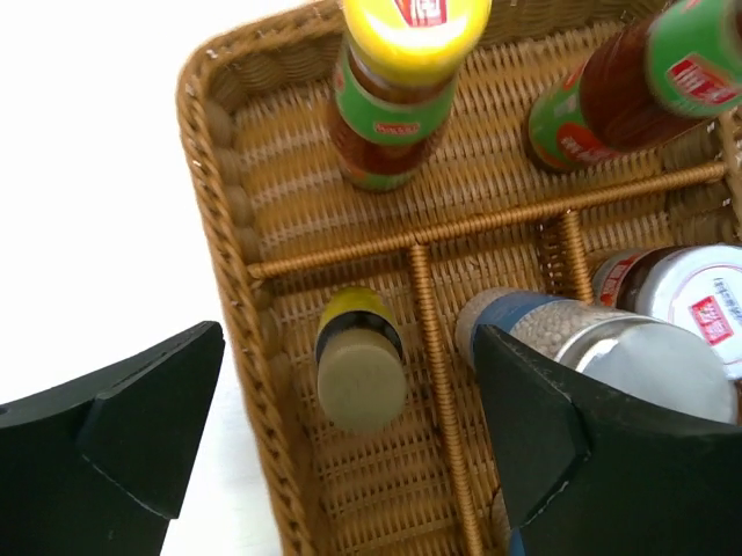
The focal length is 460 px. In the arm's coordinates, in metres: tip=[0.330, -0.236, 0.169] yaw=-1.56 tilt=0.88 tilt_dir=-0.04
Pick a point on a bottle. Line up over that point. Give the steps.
Bottle: at (666, 75)
Going straight down, the gripper lands at: (342, 306)
Gap right in the picture ≈ 0.111 m
Gap up in the picture ≈ 0.088 m
Picture right, in the arm's axes = (cos(yaw), sin(yaw)) = (cos(-1.56), sin(-1.56)) = (0.011, -1.000)
Picture up, in the arm's axes = (-sin(yaw), cos(yaw)) = (1.000, 0.011)
Move = gap right × picture right + gap up × picture up = 0.111 × (0.011, -1.000) + 0.088 × (1.000, 0.011) = (0.089, -0.110) m
Target = tip + move = (0.330, -0.236) + (0.089, -0.110) = (0.419, -0.346) m
Distance to move = √(0.089² + (-0.110)²) = 0.141 m
Lined up before moving (within 0.02 m)? 0.141 ≥ 0.02, so no
